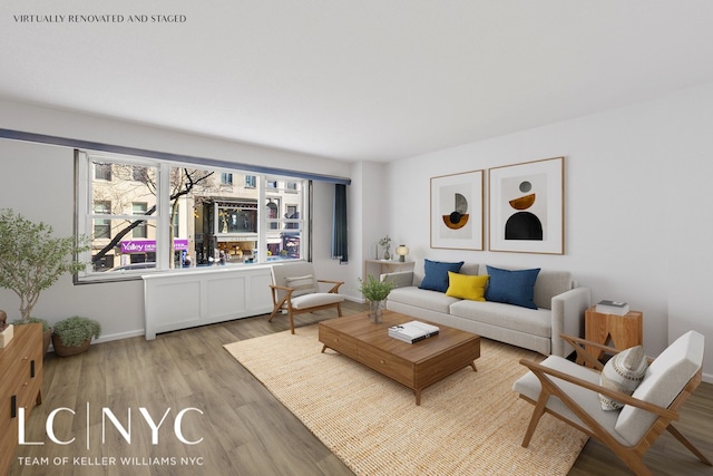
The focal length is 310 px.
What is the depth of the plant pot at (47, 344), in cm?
316.2
